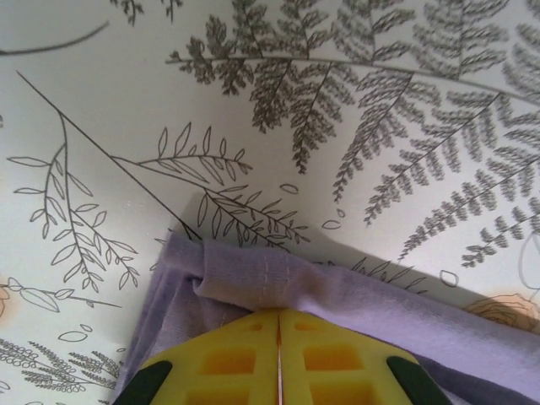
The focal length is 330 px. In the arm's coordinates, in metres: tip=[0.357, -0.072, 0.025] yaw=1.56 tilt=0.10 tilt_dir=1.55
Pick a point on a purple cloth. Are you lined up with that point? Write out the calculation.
Purple cloth: at (208, 284)
Going straight down, the gripper lands at: (275, 296)
Offset right in the picture ≈ -0.018 m
Offset up in the picture ≈ 0.017 m
Picture right, in the arm's axes = (cos(yaw), sin(yaw)) = (cos(1.56), sin(1.56)) = (0.011, 1.000)
Picture up, in the arm's axes = (-sin(yaw), cos(yaw)) = (-1.000, 0.011)
Move = offset right * picture right + offset up * picture up = -0.018 * (0.011, 1.000) + 0.017 * (-1.000, 0.011) = (-0.017, -0.018) m
Target = tip + move = (0.357, -0.072) + (-0.017, -0.018) = (0.340, -0.090) m
Distance to move = sqrt((-0.017)^2 + (-0.018)^2) = 0.025 m
Lined up (within 0.02 m)? 0.025 >= 0.02, so no
